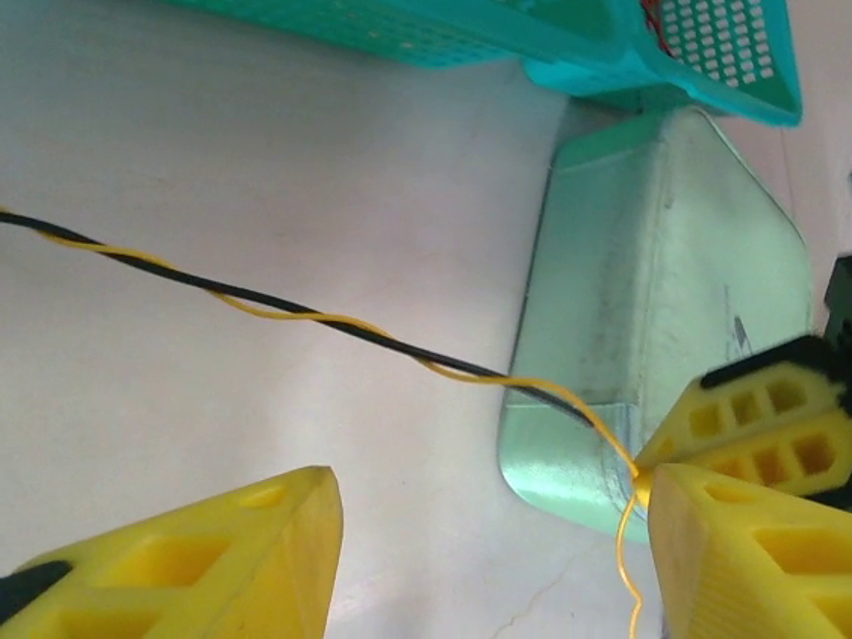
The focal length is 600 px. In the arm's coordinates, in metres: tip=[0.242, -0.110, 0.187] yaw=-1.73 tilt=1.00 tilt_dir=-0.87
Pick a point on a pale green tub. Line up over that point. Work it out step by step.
Pale green tub: pixel (668, 259)
Spot straight below the gripper: (155, 458)
Gap right in the image ≈ 0.220 m
Gap up in the image ≈ 0.096 m
Image right, in the arm's axes = (cos(yaw), sin(yaw)) = (cos(-1.73), sin(-1.73)) = (-0.159, -0.987)
Image up, in the arm's axes = (-sin(yaw), cos(yaw)) = (0.987, -0.159)
Move = gap right · image right + gap up · image up = 0.220 · (-0.159, -0.987) + 0.096 · (0.987, -0.159) = (0.060, -0.232) m
Target = tip + move = (0.242, -0.110) + (0.060, -0.232) = (0.302, -0.342) m
Length of the move = √(0.060² + (-0.232)²) = 0.240 m
Lined up before moving (within 0.02 m)? 0.240 ≥ 0.02, so no
